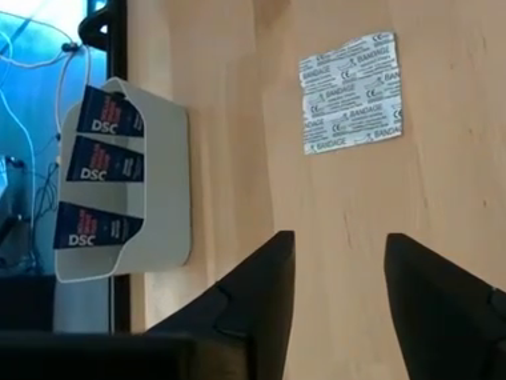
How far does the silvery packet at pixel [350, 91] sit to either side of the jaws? About 3.0cm right, I think.
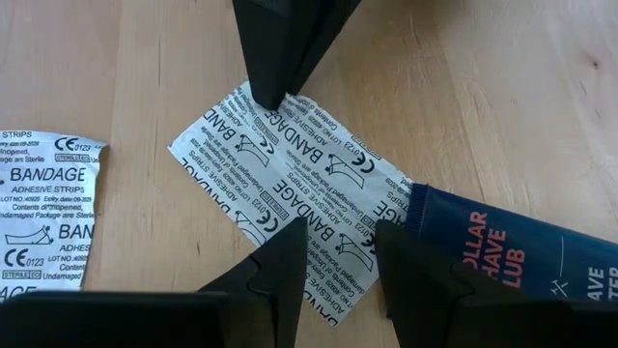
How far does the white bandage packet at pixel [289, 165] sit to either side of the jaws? About 1.8cm left, I think.
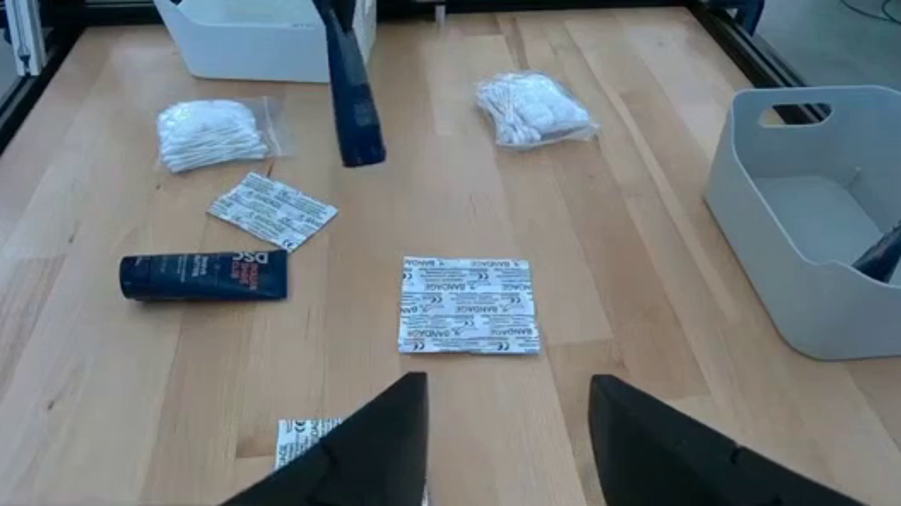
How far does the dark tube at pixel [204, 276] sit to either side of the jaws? About 18.1cm left, I think.
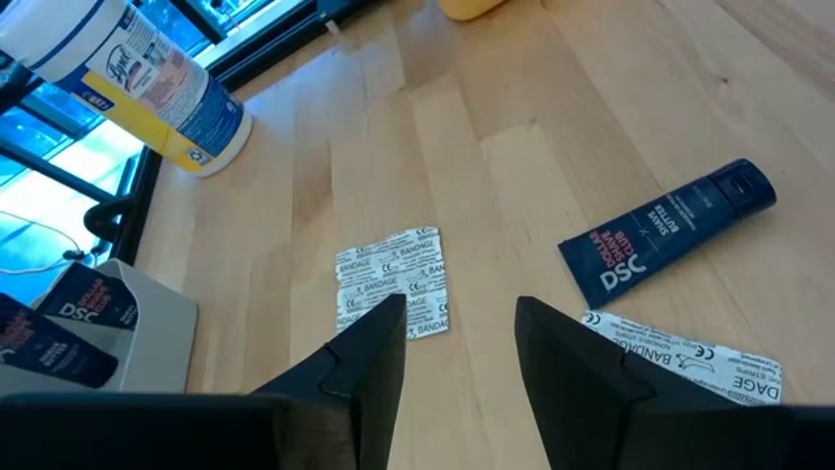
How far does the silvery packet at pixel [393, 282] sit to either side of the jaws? About 3.1cm left, I think.
